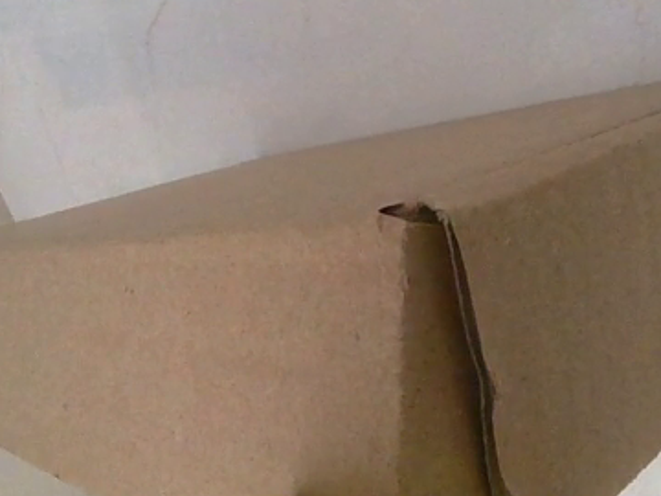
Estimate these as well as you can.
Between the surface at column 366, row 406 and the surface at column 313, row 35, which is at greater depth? the surface at column 313, row 35
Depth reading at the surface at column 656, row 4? approximately 20.3cm
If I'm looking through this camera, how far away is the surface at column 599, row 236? approximately 9.8cm
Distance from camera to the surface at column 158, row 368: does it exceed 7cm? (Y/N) Y
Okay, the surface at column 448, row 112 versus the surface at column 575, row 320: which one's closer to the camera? the surface at column 575, row 320
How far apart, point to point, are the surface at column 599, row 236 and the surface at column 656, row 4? approximately 13.9cm
